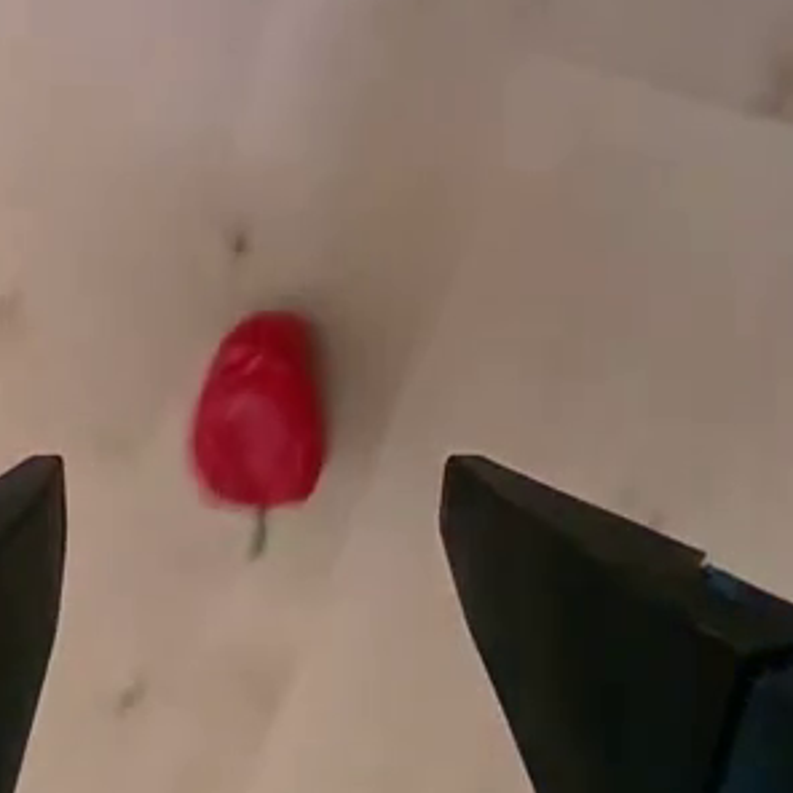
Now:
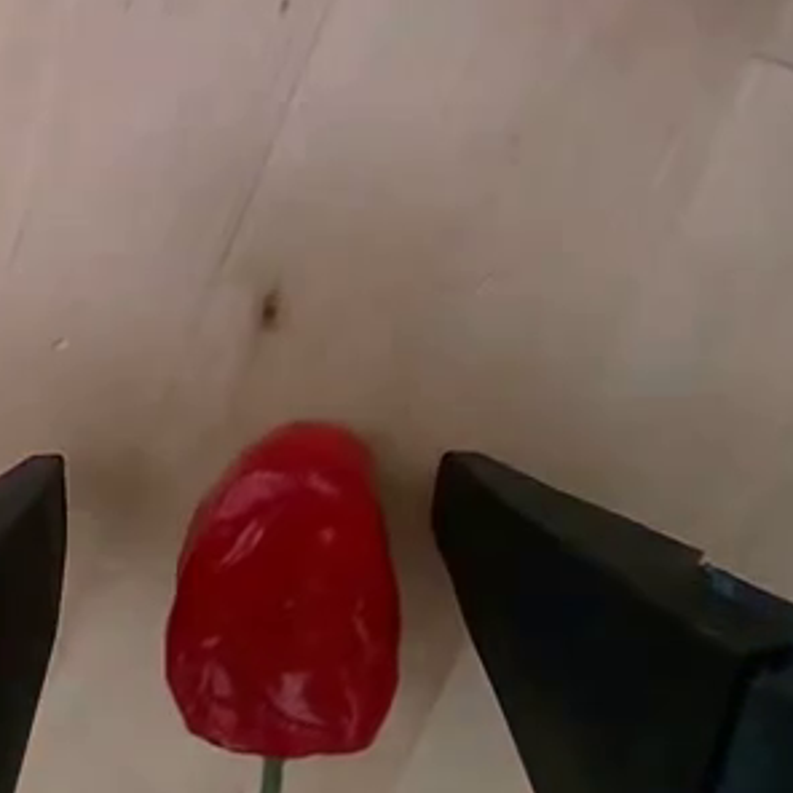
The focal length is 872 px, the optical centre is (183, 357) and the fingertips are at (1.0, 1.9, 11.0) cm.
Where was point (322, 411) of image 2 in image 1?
[279, 299]
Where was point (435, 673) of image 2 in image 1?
[375, 434]
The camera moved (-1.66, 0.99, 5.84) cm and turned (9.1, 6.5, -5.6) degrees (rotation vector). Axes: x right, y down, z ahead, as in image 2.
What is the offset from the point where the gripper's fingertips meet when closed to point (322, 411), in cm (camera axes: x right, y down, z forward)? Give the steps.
Same point in image 1: (279, 299)
Lens distortion: small
Without the rotation = (279, 299) rotated by (-9.1, -6.5, 5.6) degrees = (178, 442)
Parallax in x = 178 - 322 = -144 px
Pixels from centre = 178 - 183 = -5 px
Depth = (focal length * move right - pixels from centre * move ahead) / parallax = (872 * (-1.66) - (-5) * 5.84) / (-144) = (-1447.52 - (-29.2)) / (-144) = -1418.32 / (-144) = 9.8 cm
Right of the camera = (x - centre x) * depth / focal length = (322 - 183) * 9.8 / 872 = 1.6 cm
Down from the camera = (y - centre y) * depth / focal length = (411 - 357) * 9.8 / 872 = 0.6 cm
From the fingertips = (right, down, depth) - fingertips = (1.6, 0.6, 9.8) - (1.0, 1.9, 11.0) = (0.6, -1.3, -1.2) cm
Between the fingers? maybe
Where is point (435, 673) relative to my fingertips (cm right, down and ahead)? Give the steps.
Same point in image 1: (375, 434)
Lens distortion: small
Without the rotation = (375, 434) rotated by (-9.1, -6.5, 5.6) degrees = (262, 588)
Parallax in x = 262 - 435 = -173 px
Pixels from centre = 262 - 183 = 79 px
Depth = (focal length * move right - pixels from centre * move ahead) / parallax = (872 * (-1.66) - 79 * 5.84) / (-173) = (-1447.52 - 461.36) / (-173) = -1908.88 / (-173) = 11.0 cm
Right of the camera = (x - centre x) * depth / focal length = (435 - 183) * 11.0 / 872 = 3.2 cm
Down from the camera = (y - centre y) * depth / focal length = (673 - 357) * 11.0 / 872 = 4.0 cm
From the fingertips = (right, down, depth) - fingertips = (3.2, 4.0, 11.0) - (1.0, 1.9, 11.0) = (2.2, 2.1, 0.0) cm
Between the fingers? no
